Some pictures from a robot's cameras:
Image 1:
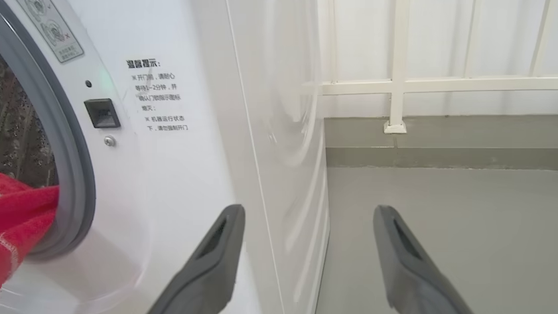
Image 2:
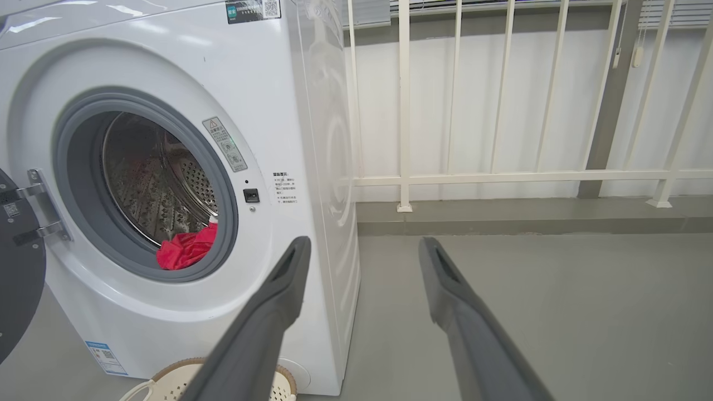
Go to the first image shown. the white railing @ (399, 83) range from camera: 1100 mm.
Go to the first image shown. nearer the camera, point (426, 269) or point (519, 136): Point (426, 269).
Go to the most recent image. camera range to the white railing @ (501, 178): 1285 mm.
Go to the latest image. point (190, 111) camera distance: 392 mm.
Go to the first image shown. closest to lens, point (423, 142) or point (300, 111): Point (300, 111).
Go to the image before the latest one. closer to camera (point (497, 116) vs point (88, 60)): Point (88, 60).
